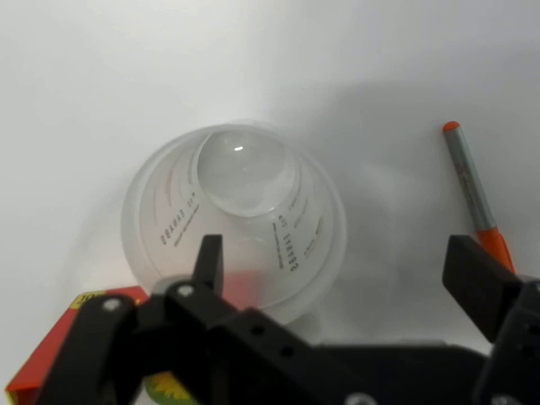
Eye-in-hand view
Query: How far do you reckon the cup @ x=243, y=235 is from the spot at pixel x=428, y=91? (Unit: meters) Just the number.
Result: 0.152
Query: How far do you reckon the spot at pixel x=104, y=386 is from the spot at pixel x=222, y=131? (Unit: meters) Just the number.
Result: 0.203
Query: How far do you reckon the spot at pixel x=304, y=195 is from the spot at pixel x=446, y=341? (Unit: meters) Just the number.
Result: 0.162
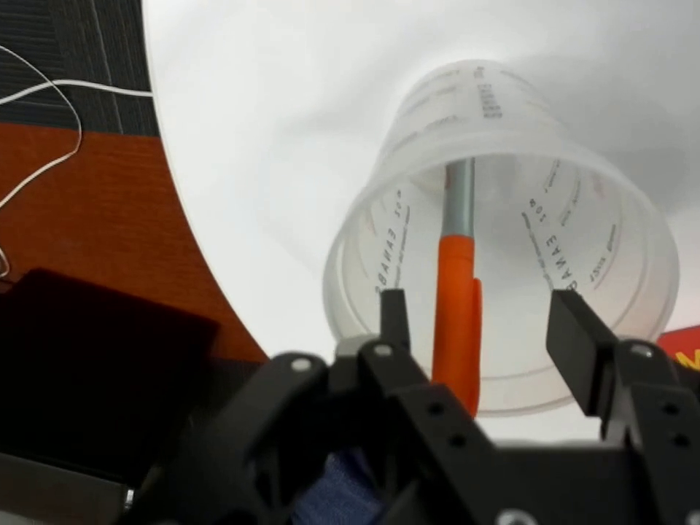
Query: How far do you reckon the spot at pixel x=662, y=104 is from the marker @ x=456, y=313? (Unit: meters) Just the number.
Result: 0.137
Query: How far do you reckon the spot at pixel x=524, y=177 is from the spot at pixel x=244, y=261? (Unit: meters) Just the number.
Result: 0.151
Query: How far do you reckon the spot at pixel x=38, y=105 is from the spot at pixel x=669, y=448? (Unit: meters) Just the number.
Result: 1.164
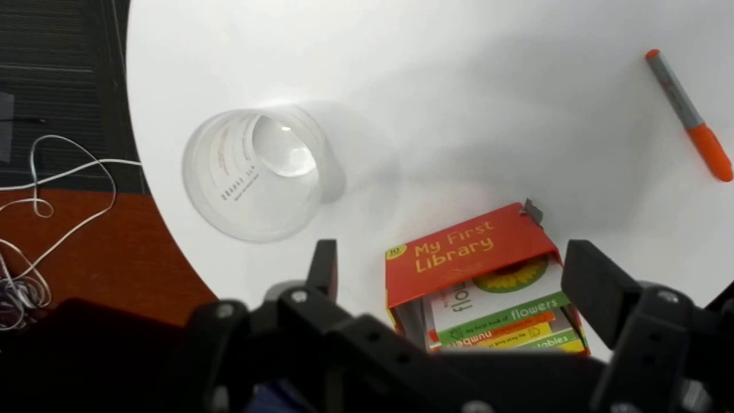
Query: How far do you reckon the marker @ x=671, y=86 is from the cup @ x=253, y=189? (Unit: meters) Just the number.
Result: 0.358
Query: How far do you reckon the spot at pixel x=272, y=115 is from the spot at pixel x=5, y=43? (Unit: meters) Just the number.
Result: 1.124
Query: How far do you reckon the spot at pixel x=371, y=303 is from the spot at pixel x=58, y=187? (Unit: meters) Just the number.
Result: 1.114
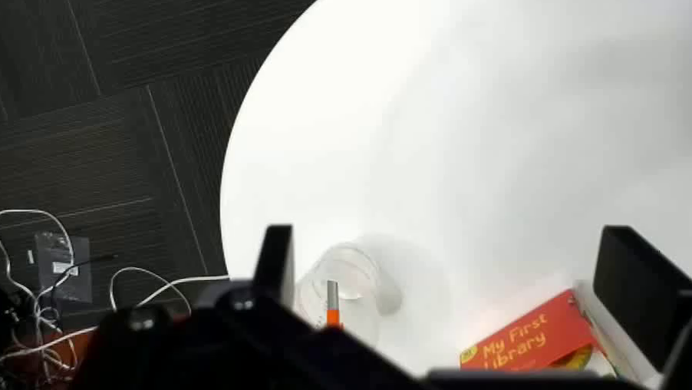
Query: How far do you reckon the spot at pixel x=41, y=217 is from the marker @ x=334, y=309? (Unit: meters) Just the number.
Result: 1.188
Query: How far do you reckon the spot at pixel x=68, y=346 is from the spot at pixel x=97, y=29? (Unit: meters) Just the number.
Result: 0.874
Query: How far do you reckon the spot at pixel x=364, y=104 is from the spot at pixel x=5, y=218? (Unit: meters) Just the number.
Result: 1.351
